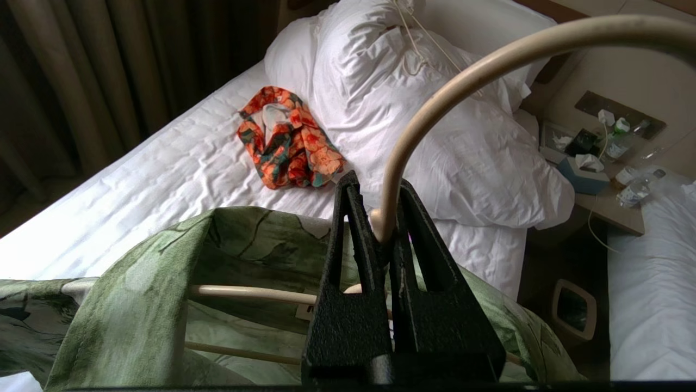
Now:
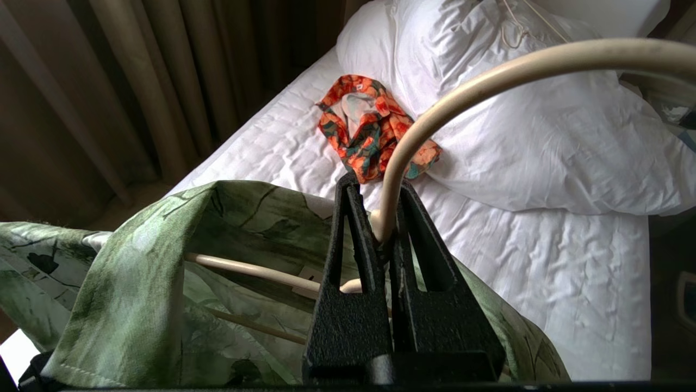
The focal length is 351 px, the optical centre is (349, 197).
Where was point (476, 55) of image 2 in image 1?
[379, 78]
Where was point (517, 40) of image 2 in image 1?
[416, 68]
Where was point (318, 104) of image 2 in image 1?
[240, 112]
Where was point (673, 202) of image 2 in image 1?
[539, 217]
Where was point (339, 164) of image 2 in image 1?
[253, 170]
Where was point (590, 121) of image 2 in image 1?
[472, 144]
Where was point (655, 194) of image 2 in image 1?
[525, 210]
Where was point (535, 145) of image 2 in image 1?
[425, 162]
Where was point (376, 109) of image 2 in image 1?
[290, 120]
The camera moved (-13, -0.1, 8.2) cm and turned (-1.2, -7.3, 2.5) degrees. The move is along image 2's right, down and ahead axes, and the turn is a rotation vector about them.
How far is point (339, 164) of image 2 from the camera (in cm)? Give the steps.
In image 1: (253, 170)
Lens distortion: small
Without the rotation = (253, 170) rotated by (1.2, 7.3, -2.5) degrees = (298, 167)
Shift in x = 298 - 339 = -41 px
Pixels from centre = 298 - 349 = -51 px
Depth = (focal length * move right - pixels from centre * move ahead) / shift = (351 * (-13) - (-51) * 8.2) / (-41) = (-4563 - (-418.2)) / (-41) = -4144.8 / (-41) = 101.1 cm
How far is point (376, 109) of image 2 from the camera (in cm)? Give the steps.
In image 1: (290, 120)
Lens distortion: small
Without the rotation = (290, 120) rotated by (1.2, 7.3, -2.5) degrees = (332, 115)
Shift in x = 332 - 376 = -44 px
Pixels from centre = 332 - 349 = -17 px
Depth = (focal length * move right - pixels from centre * move ahead) / shift = (351 * (-13) - (-17) * 8.2) / (-44) = (-4563 - (-139.4)) / (-44) = -4423.6 / (-44) = 100.5 cm
